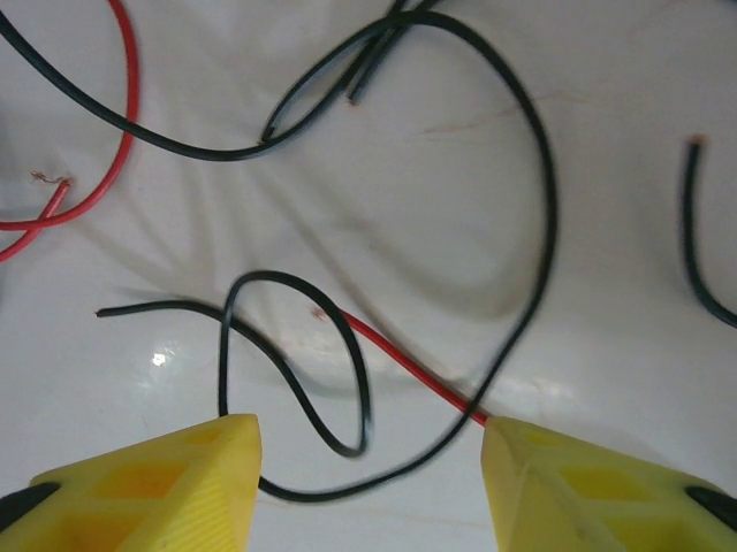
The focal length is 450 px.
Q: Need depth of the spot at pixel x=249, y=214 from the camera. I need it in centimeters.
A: 14.5
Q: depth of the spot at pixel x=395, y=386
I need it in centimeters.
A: 14.7
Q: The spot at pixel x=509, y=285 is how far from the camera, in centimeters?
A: 13.1
